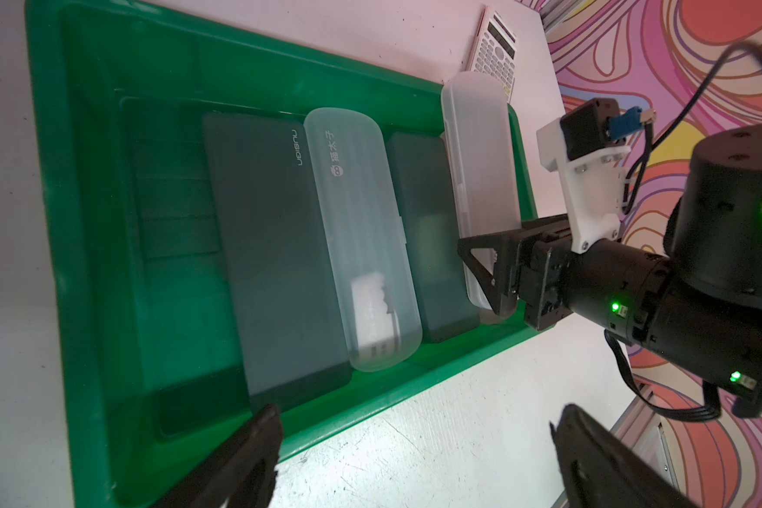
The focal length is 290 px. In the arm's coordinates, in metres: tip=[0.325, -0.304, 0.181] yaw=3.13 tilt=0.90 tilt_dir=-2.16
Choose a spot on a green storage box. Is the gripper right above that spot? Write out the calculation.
Green storage box: at (134, 66)
Spot straight below the gripper: (307, 375)
Error right in the image ≈ -0.120 m
Error up in the image ≈ 0.179 m
Image right, in the arm's axes = (cos(yaw), sin(yaw)) = (cos(3.13), sin(3.13)) = (-1.000, 0.012)
Image up, in the arm's axes = (-sin(yaw), cos(yaw)) = (-0.012, -1.000)
Move = error right · image right + error up · image up = -0.120 · (-1.000, 0.012) + 0.179 · (-0.012, -1.000) = (0.118, -0.180) m
Target = tip + move = (0.325, -0.304) + (0.118, -0.180) = (0.443, -0.484) m
Distance to move = √(0.118² + (-0.180)²) = 0.215 m
Lined up (within 0.02 m)? 0.215 ≥ 0.02, so no
